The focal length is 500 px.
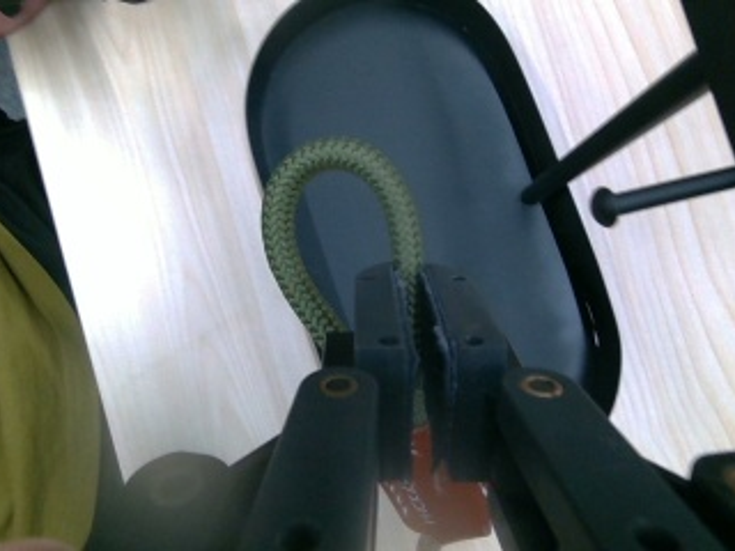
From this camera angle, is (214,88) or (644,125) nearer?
(644,125)

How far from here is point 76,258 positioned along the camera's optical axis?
304 millimetres

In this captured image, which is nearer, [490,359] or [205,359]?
[490,359]

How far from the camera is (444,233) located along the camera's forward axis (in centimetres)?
29.3

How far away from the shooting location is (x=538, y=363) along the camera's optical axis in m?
0.29

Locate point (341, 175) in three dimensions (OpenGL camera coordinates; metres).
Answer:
(-0.016, 0.059, -0.297)

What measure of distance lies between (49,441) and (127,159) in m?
0.20

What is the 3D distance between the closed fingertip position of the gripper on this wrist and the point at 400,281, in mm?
9

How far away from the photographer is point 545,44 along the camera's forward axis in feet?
0.98

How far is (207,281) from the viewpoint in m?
0.30

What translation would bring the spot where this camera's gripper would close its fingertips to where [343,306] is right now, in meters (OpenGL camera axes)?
(-0.022, -0.012, -0.181)

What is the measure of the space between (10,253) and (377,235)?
28.7cm

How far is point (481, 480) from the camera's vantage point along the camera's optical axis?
0.08 m

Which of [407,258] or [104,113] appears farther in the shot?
[104,113]

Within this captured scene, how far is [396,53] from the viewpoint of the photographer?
29.9 centimetres

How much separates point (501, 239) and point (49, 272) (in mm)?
334

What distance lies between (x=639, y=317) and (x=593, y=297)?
41 millimetres

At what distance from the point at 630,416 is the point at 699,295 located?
81 millimetres

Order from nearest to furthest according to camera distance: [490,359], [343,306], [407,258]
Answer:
[490,359] < [407,258] < [343,306]

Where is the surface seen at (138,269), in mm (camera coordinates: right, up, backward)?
(-139, 4, -302)

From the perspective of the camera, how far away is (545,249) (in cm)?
29.0

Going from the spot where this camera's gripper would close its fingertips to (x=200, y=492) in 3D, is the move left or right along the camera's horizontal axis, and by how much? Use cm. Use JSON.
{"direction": "left", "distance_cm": 2.7}

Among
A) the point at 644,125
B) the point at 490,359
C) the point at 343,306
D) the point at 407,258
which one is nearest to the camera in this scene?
the point at 490,359

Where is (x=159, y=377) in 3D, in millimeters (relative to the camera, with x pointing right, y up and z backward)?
(-125, -61, -299)

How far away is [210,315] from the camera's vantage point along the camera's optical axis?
299 mm

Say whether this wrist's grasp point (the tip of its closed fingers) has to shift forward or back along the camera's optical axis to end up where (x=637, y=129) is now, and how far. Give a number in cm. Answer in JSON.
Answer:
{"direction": "forward", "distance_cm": 5.6}

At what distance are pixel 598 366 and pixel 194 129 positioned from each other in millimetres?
275
